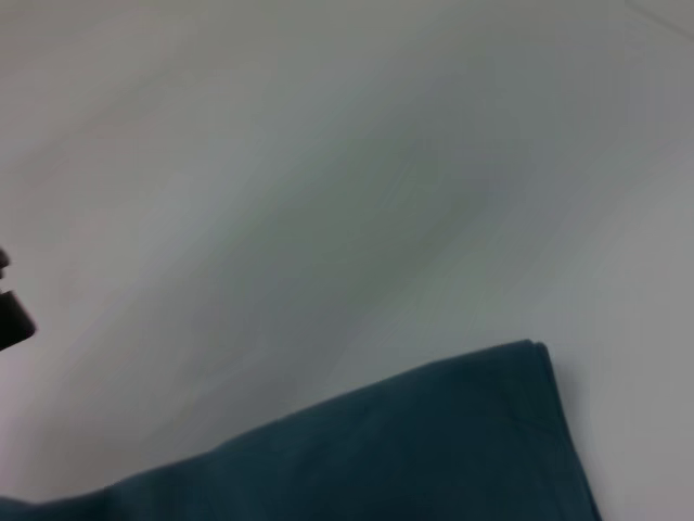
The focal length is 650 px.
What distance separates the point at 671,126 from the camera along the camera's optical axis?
1.135 ft

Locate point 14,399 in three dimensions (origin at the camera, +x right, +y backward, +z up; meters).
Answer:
(-0.152, -0.297, -0.062)

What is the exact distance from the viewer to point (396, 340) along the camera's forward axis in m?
0.29

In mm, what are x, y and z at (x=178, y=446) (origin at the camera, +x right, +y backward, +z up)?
(-73, -277, -77)

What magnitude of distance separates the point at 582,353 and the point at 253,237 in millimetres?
165

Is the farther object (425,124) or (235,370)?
(425,124)

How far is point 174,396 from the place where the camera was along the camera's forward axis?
29.0 cm

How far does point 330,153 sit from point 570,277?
141 mm

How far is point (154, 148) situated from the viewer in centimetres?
36.7

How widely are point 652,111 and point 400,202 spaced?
0.474ft

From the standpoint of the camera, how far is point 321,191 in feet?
1.12

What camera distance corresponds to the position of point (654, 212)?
1.050 feet

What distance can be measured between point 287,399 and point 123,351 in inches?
3.23

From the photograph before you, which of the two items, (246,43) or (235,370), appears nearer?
(235,370)

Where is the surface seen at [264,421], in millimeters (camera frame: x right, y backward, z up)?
(-38, -280, -68)

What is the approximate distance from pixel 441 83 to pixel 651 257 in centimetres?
15.0

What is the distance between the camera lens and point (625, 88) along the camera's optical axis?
36.2 centimetres

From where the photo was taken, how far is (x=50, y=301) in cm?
32.2

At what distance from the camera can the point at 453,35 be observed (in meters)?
0.40

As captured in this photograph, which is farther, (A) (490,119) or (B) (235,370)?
(A) (490,119)

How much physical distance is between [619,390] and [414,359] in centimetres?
8.5
